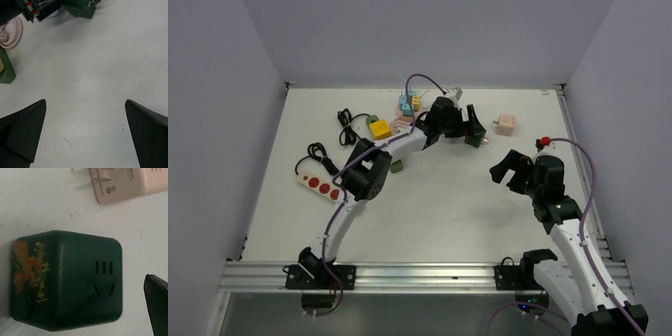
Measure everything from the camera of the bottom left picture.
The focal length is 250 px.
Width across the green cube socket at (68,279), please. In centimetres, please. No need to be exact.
7cm
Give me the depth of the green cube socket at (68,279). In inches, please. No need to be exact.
5in
